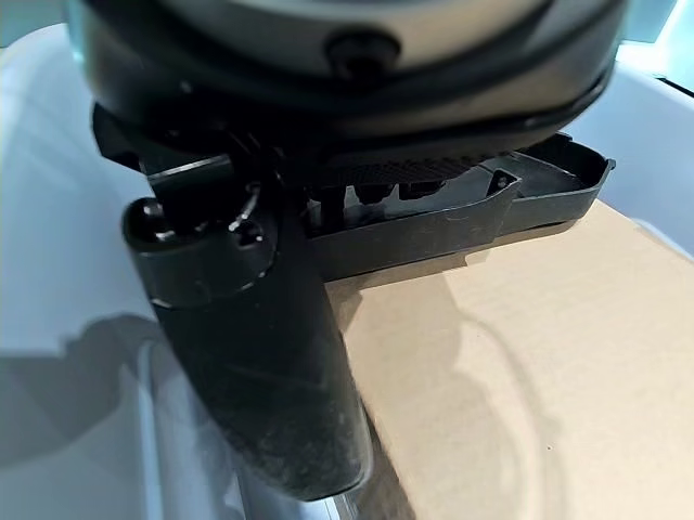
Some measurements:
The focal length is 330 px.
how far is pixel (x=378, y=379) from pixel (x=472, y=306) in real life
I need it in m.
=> 0.059
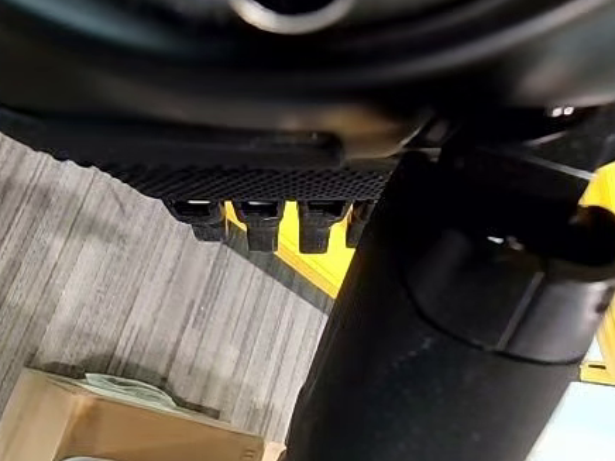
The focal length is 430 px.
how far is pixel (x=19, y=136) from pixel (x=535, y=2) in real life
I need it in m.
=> 0.065
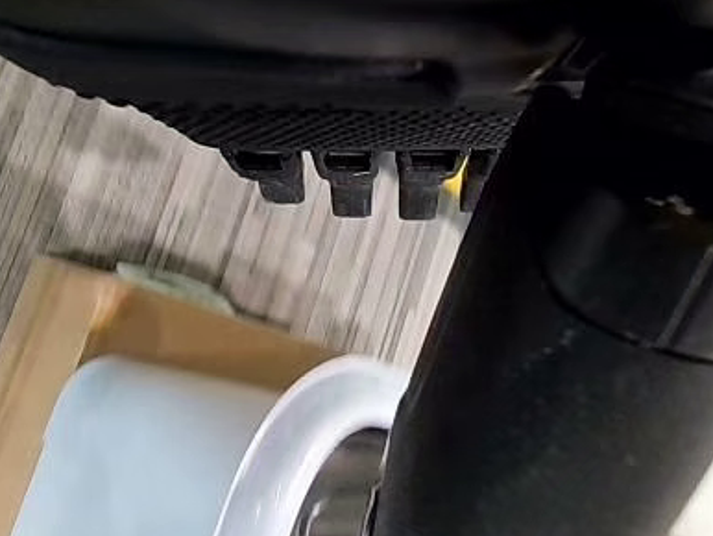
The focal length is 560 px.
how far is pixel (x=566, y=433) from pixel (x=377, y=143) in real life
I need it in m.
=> 0.056
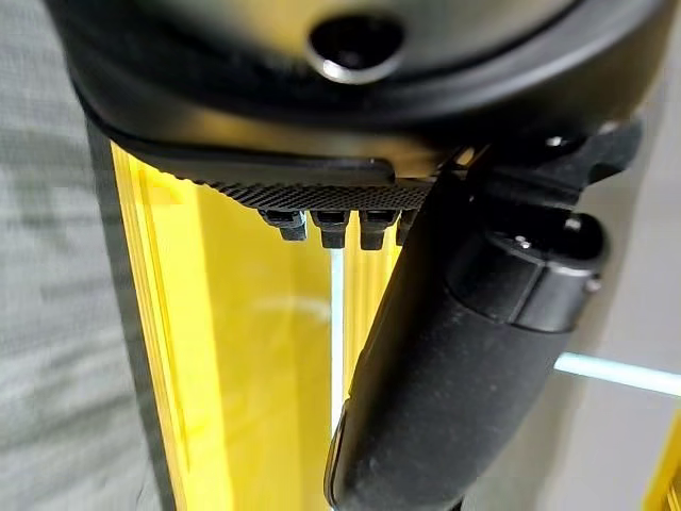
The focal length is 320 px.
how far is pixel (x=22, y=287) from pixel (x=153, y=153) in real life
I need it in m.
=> 0.671
